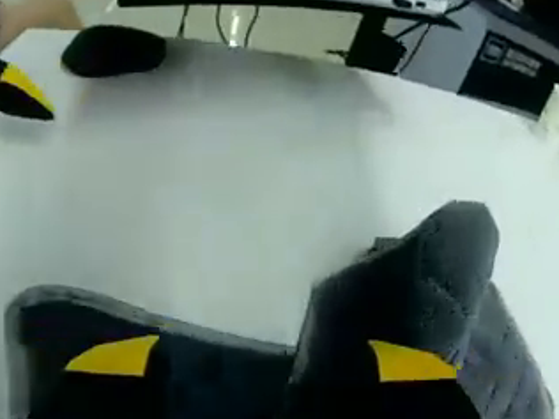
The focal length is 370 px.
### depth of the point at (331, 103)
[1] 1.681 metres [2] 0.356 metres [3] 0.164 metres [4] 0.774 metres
2

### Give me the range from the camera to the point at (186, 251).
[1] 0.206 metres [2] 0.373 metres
1

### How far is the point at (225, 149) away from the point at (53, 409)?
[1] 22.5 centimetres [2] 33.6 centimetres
1

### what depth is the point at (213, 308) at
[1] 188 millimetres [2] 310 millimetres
1

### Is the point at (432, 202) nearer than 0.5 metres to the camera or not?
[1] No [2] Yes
2

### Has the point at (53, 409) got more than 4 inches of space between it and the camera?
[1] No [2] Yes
1

